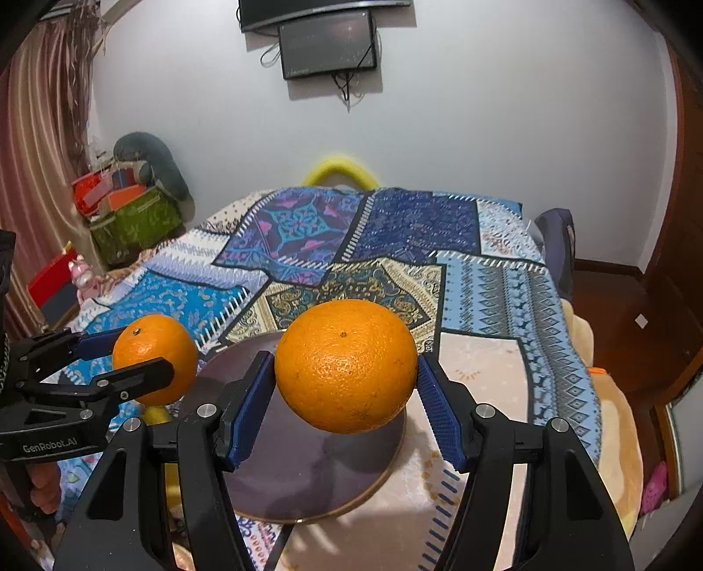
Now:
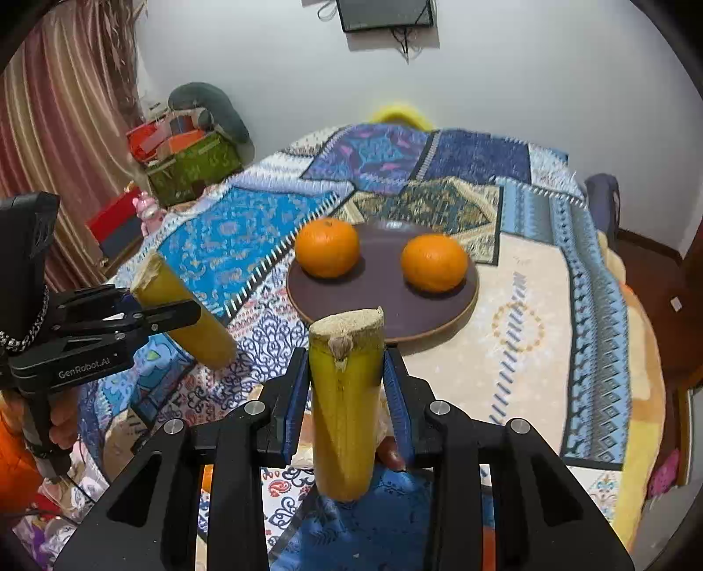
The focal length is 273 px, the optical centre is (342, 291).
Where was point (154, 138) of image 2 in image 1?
[96, 191]
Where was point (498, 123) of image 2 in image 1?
[443, 169]
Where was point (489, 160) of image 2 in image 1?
[430, 229]
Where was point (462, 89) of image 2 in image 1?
[405, 136]
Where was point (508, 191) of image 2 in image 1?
[452, 269]
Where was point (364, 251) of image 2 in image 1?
hidden
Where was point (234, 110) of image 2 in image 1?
[175, 163]
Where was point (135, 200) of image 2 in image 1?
[71, 264]
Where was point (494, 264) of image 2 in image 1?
hidden
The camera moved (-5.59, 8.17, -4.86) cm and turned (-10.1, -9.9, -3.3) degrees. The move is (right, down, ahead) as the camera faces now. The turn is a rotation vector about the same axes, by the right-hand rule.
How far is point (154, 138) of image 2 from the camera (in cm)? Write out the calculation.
In image 1: (96, 191)
Lens distortion: too large to triangulate
Estimated depth ≈ 109.9 cm
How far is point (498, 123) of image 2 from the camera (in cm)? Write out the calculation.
In image 1: (443, 169)
Lens distortion: too large to triangulate
Estimated depth ≈ 93.0 cm
